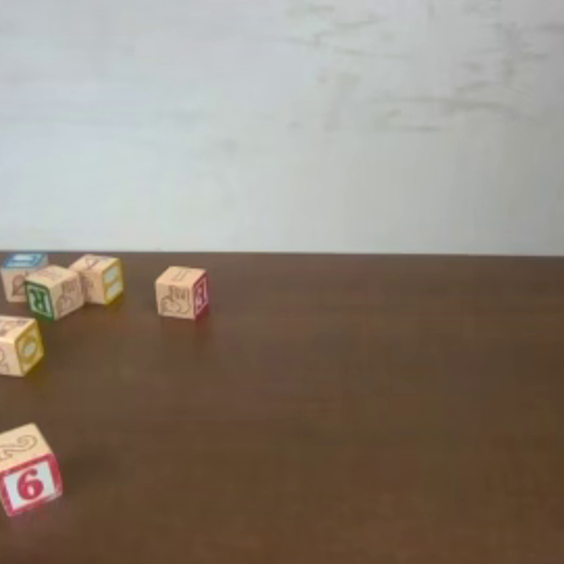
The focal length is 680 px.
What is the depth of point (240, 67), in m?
0.561
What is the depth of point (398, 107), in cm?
56.7
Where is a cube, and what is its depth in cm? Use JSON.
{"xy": [15, 452], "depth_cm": 33.9}
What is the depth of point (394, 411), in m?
0.417
